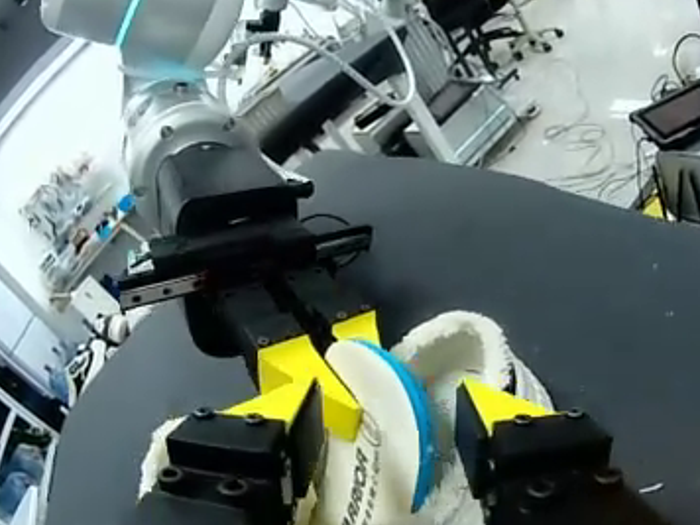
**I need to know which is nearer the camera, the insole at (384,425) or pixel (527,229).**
the insole at (384,425)

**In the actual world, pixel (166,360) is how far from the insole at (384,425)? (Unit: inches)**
approx. 16.0 inches

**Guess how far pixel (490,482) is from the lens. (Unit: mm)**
approx. 76 millimeters

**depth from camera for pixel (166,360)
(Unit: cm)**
approx. 45.1 centimeters

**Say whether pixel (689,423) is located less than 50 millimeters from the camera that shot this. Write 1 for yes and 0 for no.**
0

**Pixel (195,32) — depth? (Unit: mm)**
approx. 245 millimeters

